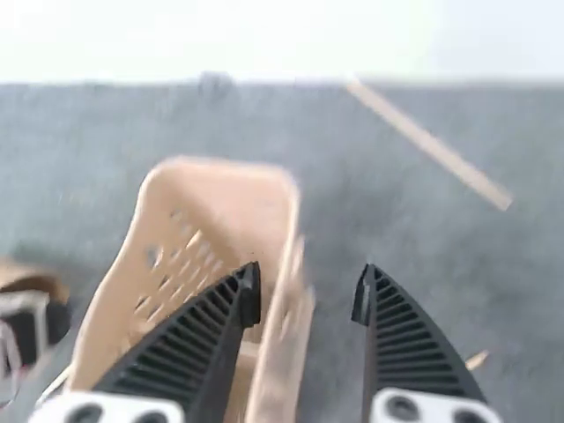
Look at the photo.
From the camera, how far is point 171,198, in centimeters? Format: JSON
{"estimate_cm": 21.9}
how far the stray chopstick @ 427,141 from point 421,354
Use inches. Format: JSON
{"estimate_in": 11.9}
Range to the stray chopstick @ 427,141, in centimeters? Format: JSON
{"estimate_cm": 36.0}
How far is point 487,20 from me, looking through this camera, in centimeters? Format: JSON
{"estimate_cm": 35.0}
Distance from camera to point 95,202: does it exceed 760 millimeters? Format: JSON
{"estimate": false}
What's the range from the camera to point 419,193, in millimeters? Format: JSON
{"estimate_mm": 340}
